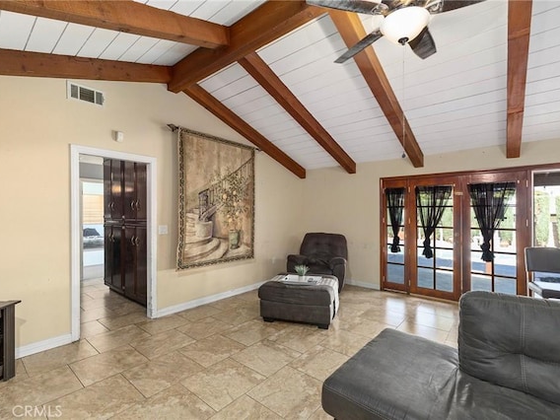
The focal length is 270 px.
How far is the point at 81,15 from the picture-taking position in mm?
1967

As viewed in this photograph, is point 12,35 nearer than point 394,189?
Yes

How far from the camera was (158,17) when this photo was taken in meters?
2.31

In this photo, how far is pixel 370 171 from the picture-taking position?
5.10 metres

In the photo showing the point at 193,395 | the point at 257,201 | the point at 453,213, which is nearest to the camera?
the point at 193,395

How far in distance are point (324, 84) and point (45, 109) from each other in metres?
3.05

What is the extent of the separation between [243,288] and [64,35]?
4001mm

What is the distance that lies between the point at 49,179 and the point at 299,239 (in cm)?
439

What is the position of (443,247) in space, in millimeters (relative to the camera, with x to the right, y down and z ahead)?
(2701, 626, 4441)

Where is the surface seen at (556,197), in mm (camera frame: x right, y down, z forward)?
(4056, -182, 3905)

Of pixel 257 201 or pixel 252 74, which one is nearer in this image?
pixel 252 74

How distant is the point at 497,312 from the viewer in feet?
5.05

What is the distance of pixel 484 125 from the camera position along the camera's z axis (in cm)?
356

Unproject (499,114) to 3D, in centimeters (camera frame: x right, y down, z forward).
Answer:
(272, -118, 331)

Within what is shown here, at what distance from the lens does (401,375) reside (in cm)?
154

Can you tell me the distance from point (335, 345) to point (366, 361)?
131 centimetres

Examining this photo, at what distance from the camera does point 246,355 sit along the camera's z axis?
2687 millimetres

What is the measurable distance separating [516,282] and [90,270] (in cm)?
779

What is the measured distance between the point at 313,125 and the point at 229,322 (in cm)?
304

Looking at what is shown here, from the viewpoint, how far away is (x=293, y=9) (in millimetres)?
2287

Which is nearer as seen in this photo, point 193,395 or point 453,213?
point 193,395

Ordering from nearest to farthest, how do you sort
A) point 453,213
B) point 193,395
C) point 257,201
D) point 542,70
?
point 193,395, point 542,70, point 453,213, point 257,201

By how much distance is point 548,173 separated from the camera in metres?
3.82
